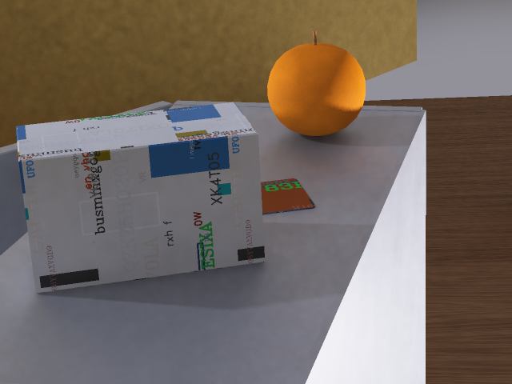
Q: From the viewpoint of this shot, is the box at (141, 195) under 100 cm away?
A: Yes.
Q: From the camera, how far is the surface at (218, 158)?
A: Roughly 59.0 cm.
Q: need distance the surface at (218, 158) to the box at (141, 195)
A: Roughly 4.4 cm.
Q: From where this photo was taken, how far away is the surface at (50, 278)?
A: Roughly 59.3 cm.
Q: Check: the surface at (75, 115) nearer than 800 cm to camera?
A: Yes.
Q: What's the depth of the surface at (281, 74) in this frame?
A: Roughly 79.5 cm.
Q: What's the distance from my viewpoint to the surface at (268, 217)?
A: Roughly 67.9 cm.
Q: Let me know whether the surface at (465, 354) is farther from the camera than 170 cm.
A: Yes.
